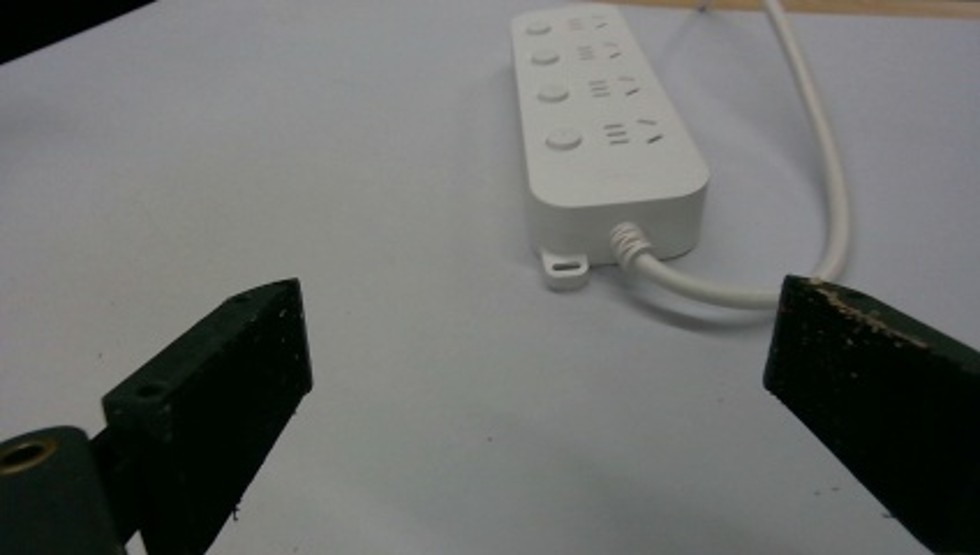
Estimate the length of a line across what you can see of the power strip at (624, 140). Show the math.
Physical size ≈ 6.5 cm
Edges: (525, 153), (688, 132)
Apparent size = √((688 − 525)² + (153 − 132)²) = 164 px
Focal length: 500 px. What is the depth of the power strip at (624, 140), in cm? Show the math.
Depth = focal length × physical size / apparent size = 500 × 6.5 / 164 = 19.8 cm
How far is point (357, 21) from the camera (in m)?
0.453
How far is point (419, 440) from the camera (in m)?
0.154
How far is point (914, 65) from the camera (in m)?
0.278
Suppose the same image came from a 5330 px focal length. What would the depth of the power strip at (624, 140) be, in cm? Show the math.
Depth = focal length × physical size / apparent size = 5330 × 6.5 / 164 = 211.2 cm
